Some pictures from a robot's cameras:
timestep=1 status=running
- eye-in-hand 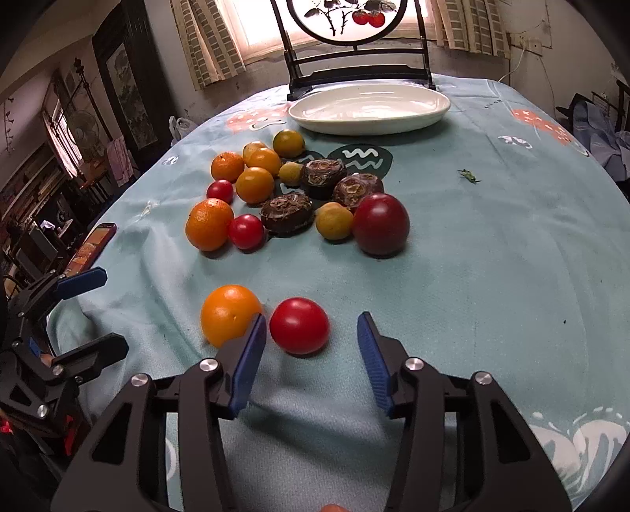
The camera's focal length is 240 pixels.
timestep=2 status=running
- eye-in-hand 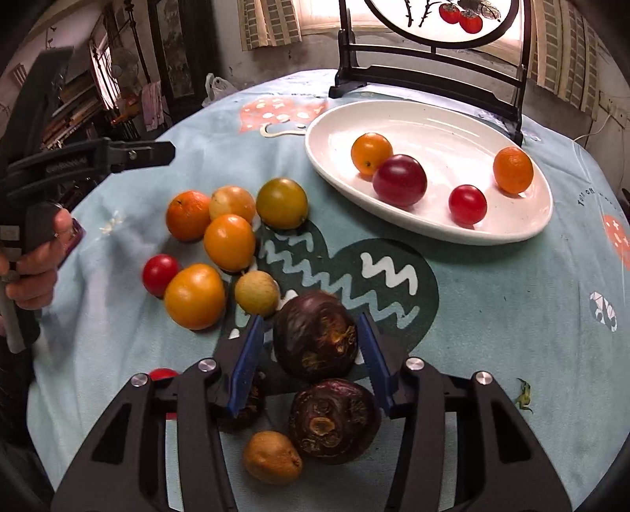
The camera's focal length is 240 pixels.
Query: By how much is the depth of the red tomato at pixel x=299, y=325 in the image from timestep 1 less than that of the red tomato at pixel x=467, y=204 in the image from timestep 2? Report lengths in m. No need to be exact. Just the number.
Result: 0.03
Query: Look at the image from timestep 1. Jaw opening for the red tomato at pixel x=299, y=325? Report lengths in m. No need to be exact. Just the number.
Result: 0.03
